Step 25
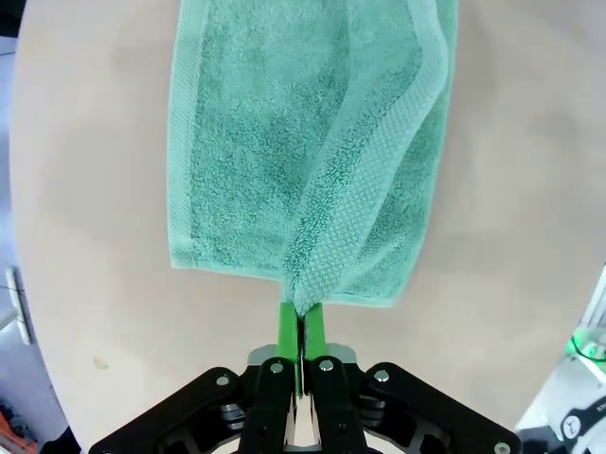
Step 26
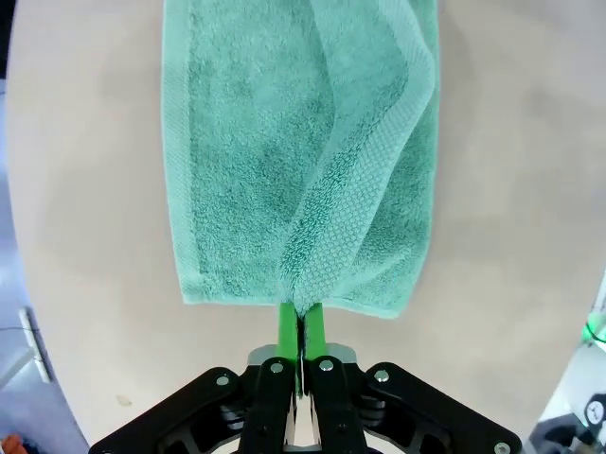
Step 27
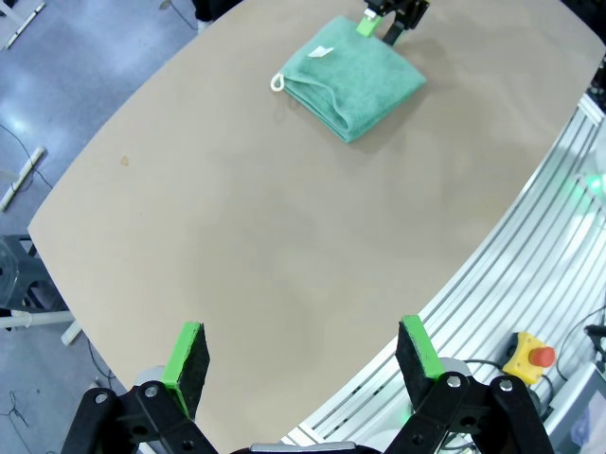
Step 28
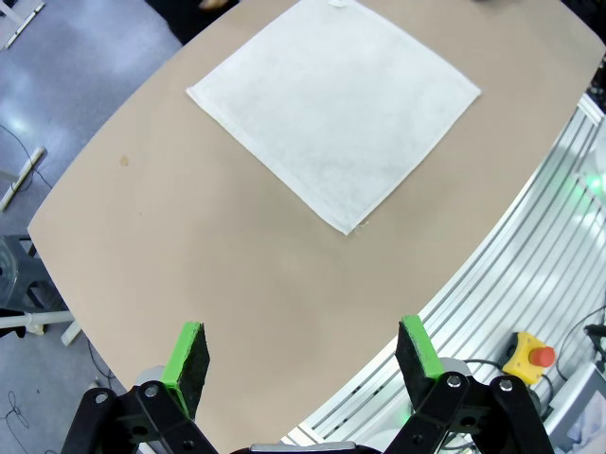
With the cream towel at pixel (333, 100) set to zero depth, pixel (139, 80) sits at forty-two inches.
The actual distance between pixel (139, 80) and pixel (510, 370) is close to seventy-six inches.
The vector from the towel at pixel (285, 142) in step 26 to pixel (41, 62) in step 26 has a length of nine inches.
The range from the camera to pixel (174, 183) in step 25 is ten inches.
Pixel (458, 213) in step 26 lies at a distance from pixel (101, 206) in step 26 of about eleven inches.
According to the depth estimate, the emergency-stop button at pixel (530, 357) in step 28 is nineteen inches from the camera.
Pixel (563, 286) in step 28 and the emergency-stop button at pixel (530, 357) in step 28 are seven inches apart.
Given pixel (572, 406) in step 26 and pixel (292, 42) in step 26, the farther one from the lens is pixel (572, 406) in step 26.
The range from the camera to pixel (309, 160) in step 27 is nineteen inches.
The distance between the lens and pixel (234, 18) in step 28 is twenty-one inches.
